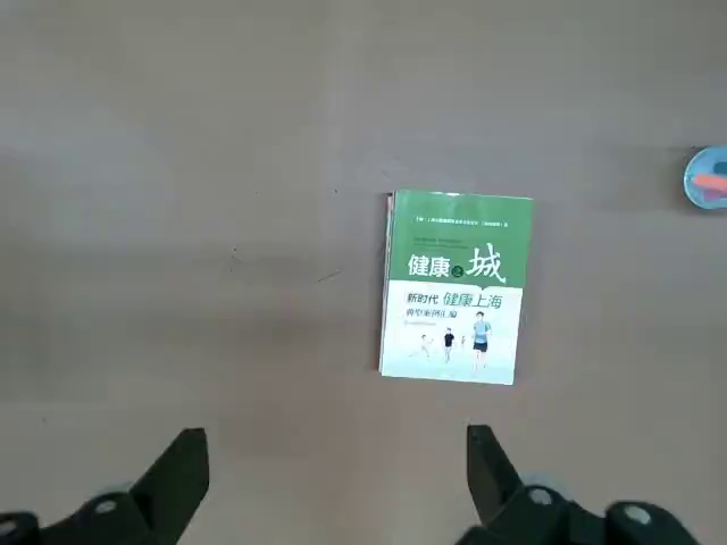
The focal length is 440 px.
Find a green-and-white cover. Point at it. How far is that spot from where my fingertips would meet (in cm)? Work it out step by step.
Where the fingertips would meet: pixel (340, 428), depth ≈ 15.6 cm
Green-and-white cover: pixel (458, 246), depth ≈ 55.0 cm
Ahead = object depth - fingertip depth = 55.0 - 15.6 = 39.4 cm
Right of the fingertips ≈ 12.5 cm
Down from the fingertips ≈ -8.9 cm
Distance = sqrt(ahead^2 + right^2 + down^2) = sqrt(39.4^2 + 12.5^2 + (-8.9)^2) = 42.3 cm
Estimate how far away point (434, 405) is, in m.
0.620
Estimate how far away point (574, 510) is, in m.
0.096
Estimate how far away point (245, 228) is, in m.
0.583
